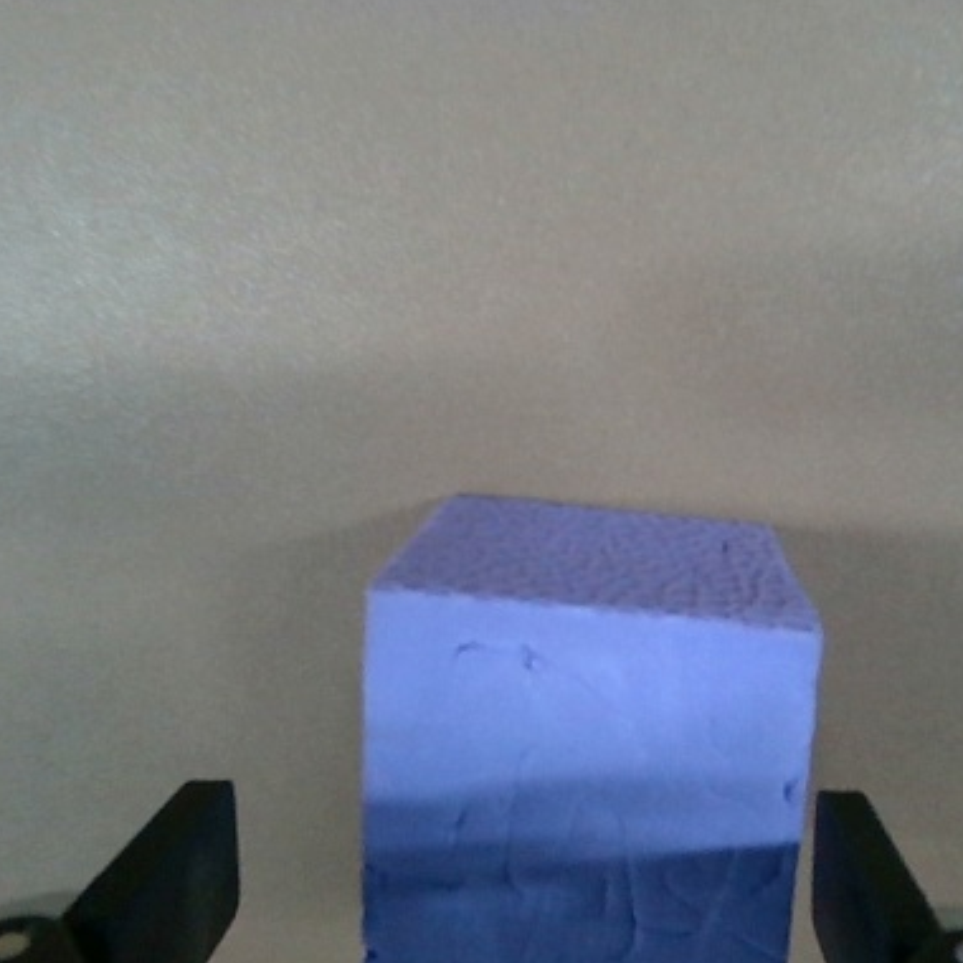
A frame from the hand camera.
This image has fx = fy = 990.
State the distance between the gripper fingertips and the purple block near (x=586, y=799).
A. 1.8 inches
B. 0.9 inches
A.
